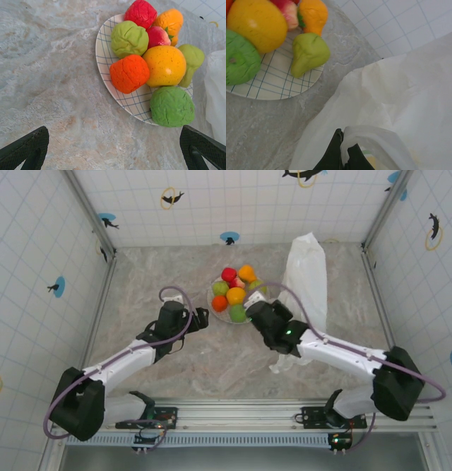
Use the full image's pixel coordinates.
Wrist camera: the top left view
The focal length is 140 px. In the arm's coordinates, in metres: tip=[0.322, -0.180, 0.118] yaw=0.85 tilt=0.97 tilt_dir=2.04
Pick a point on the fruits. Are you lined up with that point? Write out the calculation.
Fruits: pixel (155, 59)
Spot straight below the gripper: (74, 138)
Error right in the image: about 0.102 m
Error up in the image: about 0.117 m
Image right, in the arm's axes = (cos(yaw), sin(yaw)) = (cos(0.85), sin(0.85)) = (0.660, 0.751)
Image up, in the arm's axes = (-sin(yaw), cos(yaw)) = (-0.751, 0.660)
Move = error right * image right + error up * image up = 0.102 * (0.660, 0.751) + 0.117 * (-0.751, 0.660) = (-0.021, 0.154) m
New position = tip + move = (0.322, -0.180) + (-0.021, 0.154) = (0.301, -0.026) m
Length of the move = sqrt((-0.021)^2 + 0.154^2) = 0.155 m
Lined up (within 0.02 m)? 0.155 >= 0.02, so no
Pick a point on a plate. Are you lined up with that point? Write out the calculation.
Plate: pixel (102, 47)
Spot straight below the gripper: (74, 138)
Error right in the image: about 0.034 m
Error up in the image: about 0.154 m
Image right, in the arm's axes = (cos(yaw), sin(yaw)) = (cos(0.85), sin(0.85)) = (0.660, 0.751)
Image up, in the arm's axes = (-sin(yaw), cos(yaw)) = (-0.751, 0.660)
Move = error right * image right + error up * image up = 0.034 * (0.660, 0.751) + 0.154 * (-0.751, 0.660) = (-0.093, 0.127) m
New position = tip + move = (0.322, -0.180) + (-0.093, 0.127) = (0.229, -0.053) m
Length of the move = sqrt((-0.093)^2 + 0.127^2) = 0.157 m
Lined up (within 0.02 m)? 0.157 >= 0.02, so no
